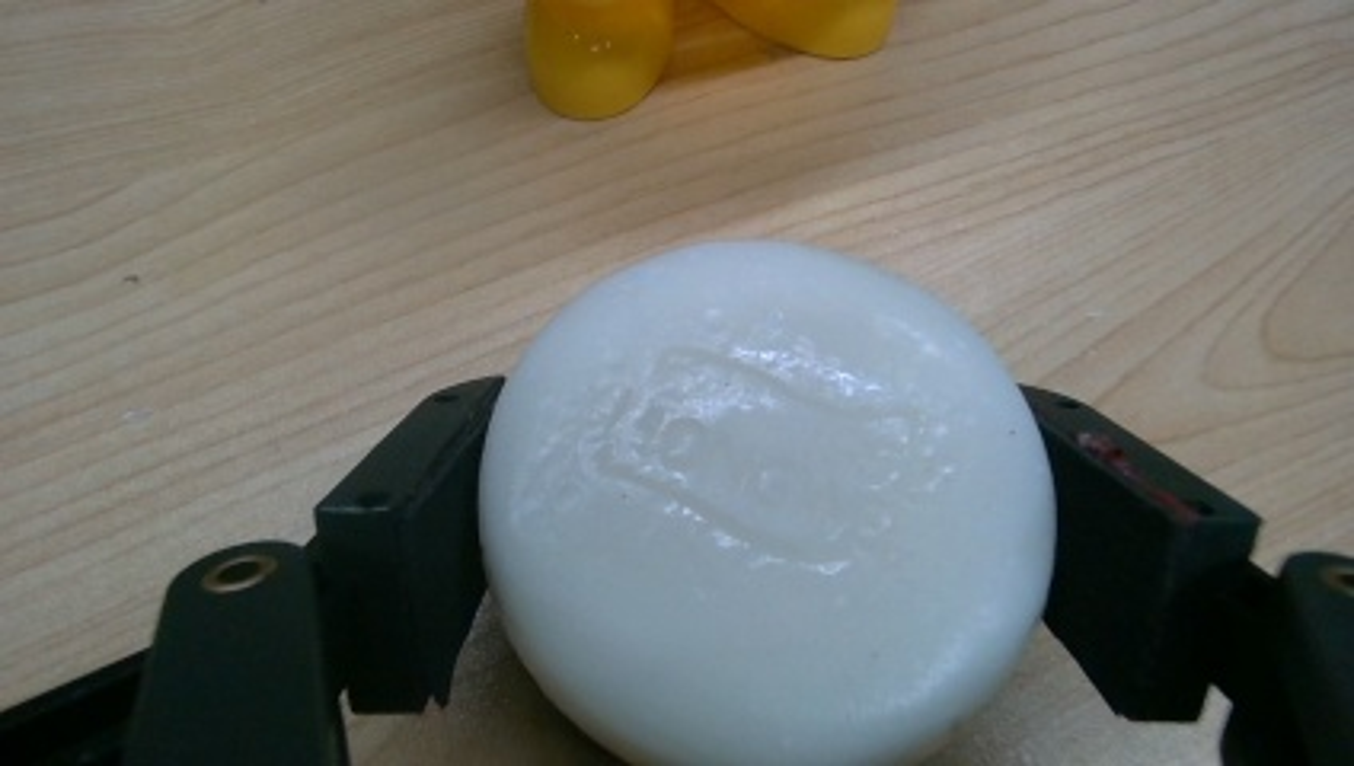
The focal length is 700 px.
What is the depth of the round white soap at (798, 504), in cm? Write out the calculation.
Real size ≈ 6.1 cm
Edge pixels: (483, 504), (1052, 504)
Size in the image = 1052 - 483 = 569 px
Distance = focal length × real size / size in the image = 700 × 6.1 / 569 = 7.5 cm
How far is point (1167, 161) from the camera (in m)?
0.15
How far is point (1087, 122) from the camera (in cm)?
15.5
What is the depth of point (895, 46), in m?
0.17
